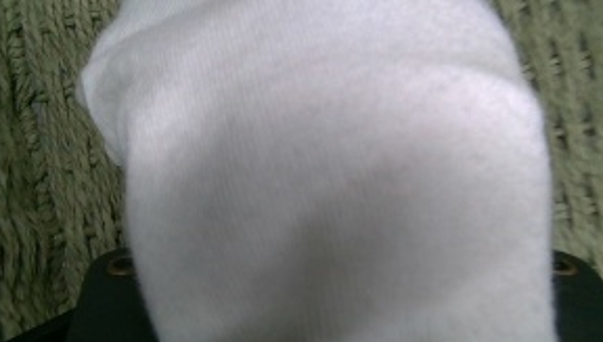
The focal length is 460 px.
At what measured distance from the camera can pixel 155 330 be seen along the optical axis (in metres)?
0.067

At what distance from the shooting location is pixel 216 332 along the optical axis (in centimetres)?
6.2

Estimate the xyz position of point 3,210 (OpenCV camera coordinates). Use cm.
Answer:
(-8.0, 1.1, 11.7)

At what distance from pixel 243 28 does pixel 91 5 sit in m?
0.112

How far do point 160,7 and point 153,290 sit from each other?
1.75 inches

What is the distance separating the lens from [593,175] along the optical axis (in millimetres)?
162

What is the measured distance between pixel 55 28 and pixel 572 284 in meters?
0.161

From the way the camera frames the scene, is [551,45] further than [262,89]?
Yes

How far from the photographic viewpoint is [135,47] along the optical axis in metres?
0.070

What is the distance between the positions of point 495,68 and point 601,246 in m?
0.130

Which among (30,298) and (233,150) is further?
(30,298)

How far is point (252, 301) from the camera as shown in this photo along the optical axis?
6.0cm

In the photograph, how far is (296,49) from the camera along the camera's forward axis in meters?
0.063

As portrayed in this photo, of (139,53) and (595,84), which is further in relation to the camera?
(595,84)

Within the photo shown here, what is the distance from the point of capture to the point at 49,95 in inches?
5.78

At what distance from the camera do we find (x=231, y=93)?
63 millimetres

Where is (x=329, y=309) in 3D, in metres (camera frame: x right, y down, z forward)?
(0.004, 0.018, 0.058)

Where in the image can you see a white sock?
[333,206]
